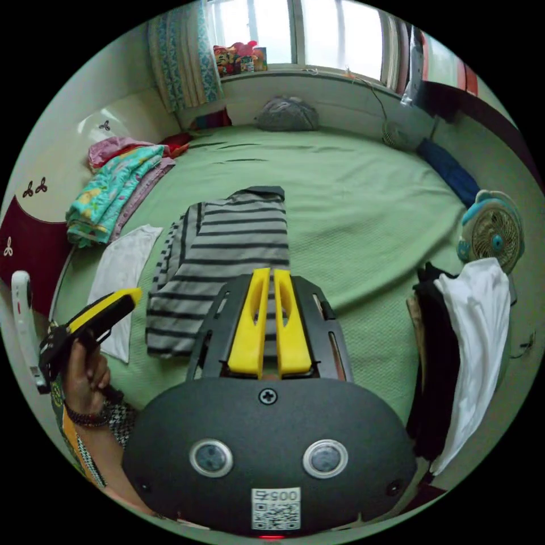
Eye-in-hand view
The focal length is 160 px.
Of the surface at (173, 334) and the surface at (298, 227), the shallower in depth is the surface at (173, 334).
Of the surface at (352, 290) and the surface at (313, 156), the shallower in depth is the surface at (352, 290).
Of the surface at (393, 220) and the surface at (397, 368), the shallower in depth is the surface at (397, 368).
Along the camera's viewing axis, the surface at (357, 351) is 24 centimeters out.
